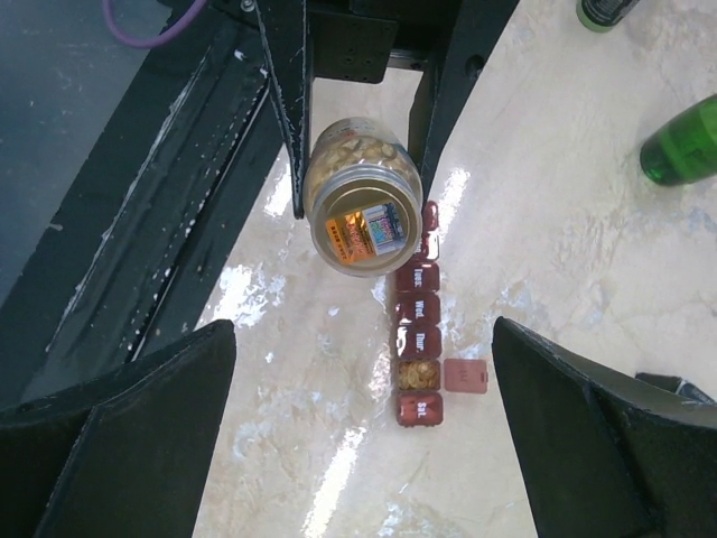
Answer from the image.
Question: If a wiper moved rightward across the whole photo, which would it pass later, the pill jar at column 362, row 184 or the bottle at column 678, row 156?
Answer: the bottle

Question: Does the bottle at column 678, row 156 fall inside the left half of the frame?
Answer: no

